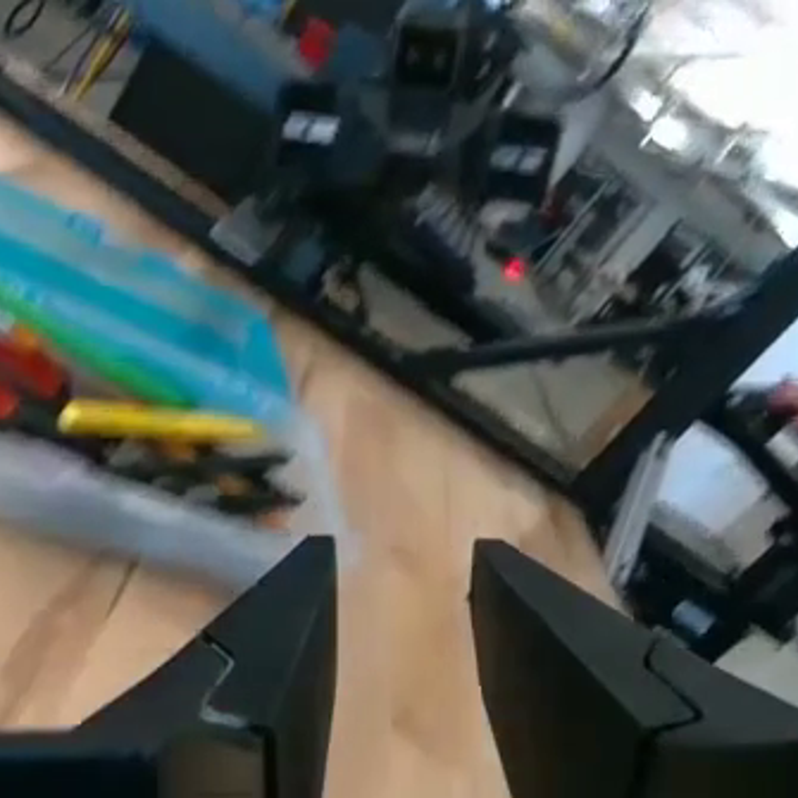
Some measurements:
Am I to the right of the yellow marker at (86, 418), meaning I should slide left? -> yes
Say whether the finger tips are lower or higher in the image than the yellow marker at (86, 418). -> The finger tips are lower in the image.
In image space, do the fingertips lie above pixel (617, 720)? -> Yes.
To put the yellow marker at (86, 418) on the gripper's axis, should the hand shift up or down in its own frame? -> Go down.
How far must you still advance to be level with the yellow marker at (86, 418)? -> About 24.1 cm along the axis.
